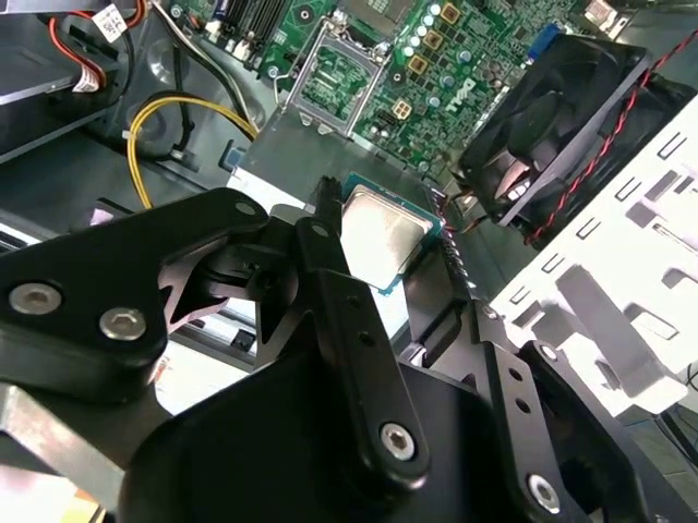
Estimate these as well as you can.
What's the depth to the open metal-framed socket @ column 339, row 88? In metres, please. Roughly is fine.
0.31 metres.
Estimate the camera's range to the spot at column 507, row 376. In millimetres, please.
91 millimetres.
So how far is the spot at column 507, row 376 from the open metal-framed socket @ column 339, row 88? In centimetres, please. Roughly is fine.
27 centimetres.
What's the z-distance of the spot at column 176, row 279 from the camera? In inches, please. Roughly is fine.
4 inches.
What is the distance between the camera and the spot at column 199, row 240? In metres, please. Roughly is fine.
0.09 metres.
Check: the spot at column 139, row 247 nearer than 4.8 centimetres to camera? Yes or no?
No.
